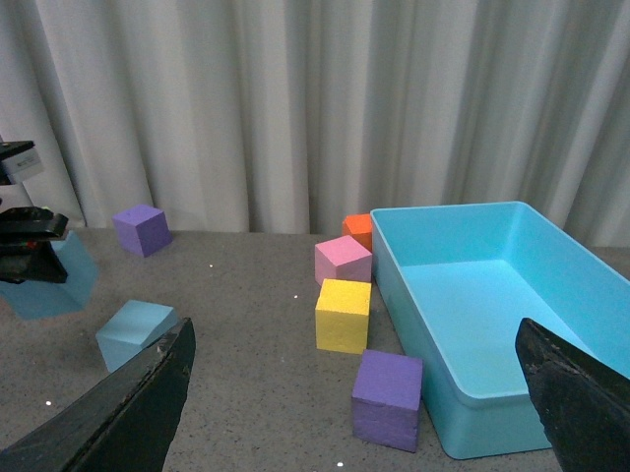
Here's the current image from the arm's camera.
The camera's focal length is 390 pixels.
[INFO] the yellow cube at (342, 310) width across: 6 centimetres
[INFO] the yellow cube at (342, 310) real-world length: 8 centimetres
[INFO] the orange cube at (357, 225) depth from viewpoint: 61 centimetres
